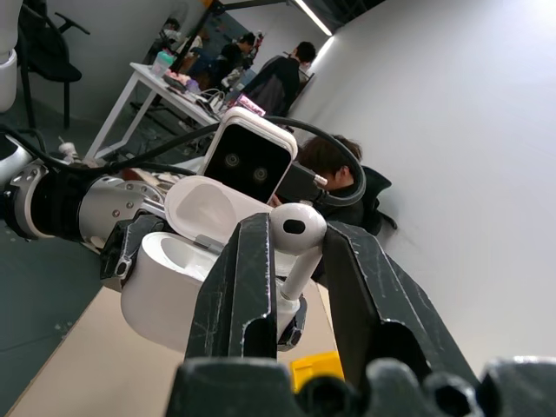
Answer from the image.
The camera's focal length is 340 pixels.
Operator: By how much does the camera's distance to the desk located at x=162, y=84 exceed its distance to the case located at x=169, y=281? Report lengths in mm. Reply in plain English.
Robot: 1580 millimeters, approximately.
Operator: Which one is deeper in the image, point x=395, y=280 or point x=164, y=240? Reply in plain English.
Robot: Point x=164, y=240 is deeper.
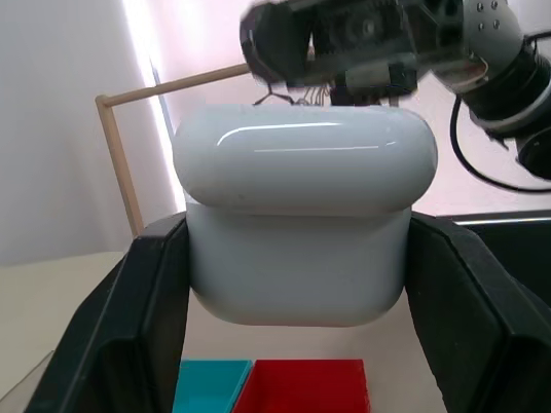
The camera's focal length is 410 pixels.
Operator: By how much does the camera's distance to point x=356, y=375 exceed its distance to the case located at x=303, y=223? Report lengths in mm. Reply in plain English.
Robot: 174 millimeters, approximately.
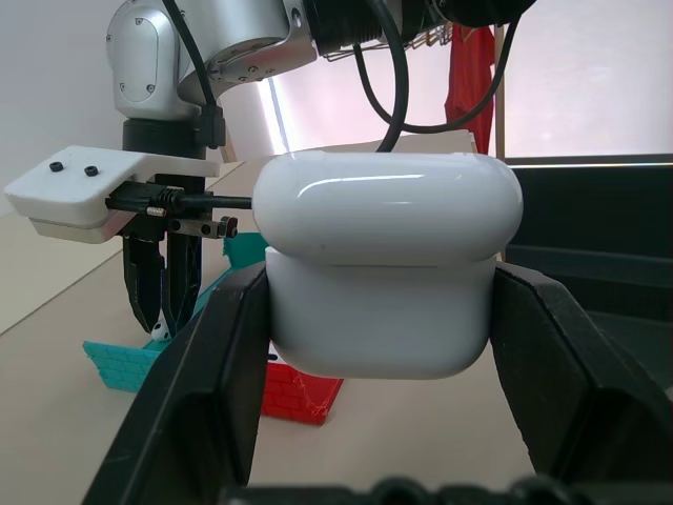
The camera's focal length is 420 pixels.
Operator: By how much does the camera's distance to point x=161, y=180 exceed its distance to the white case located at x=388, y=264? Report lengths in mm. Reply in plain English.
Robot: 147 millimeters, approximately.
